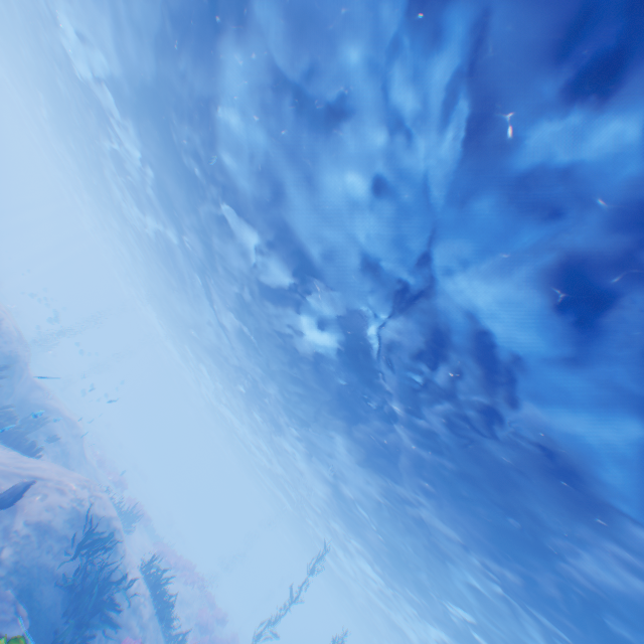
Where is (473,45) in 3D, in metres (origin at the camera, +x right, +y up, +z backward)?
(2.54, 4.62, -5.39)

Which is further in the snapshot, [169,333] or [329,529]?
[169,333]

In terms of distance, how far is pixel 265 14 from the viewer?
8.14 meters

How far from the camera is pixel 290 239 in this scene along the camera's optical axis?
39.9 ft

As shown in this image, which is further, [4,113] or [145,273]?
[4,113]

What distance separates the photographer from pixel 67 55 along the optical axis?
20.8 m

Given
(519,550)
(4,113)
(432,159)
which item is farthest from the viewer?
(4,113)

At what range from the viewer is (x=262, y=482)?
49562mm

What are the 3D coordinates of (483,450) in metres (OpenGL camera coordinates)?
(4.96, -3.94, -9.90)

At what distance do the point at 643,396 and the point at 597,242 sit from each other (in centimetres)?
313

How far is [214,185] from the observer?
47.6 feet

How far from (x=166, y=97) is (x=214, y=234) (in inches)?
241

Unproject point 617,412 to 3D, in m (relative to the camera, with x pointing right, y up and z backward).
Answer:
(5.96, -1.82, -6.50)

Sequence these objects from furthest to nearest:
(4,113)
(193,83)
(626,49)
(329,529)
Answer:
(4,113) → (329,529) → (193,83) → (626,49)

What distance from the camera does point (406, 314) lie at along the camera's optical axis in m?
9.55

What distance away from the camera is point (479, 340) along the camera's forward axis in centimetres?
809

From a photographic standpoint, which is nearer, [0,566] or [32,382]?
[0,566]

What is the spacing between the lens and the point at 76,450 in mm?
17781

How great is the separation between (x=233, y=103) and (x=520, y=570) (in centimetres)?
1896

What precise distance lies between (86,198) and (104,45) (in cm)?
3452

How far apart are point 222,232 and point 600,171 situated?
1483 centimetres

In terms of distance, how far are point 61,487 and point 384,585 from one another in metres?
25.9

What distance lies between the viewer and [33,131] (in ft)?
162
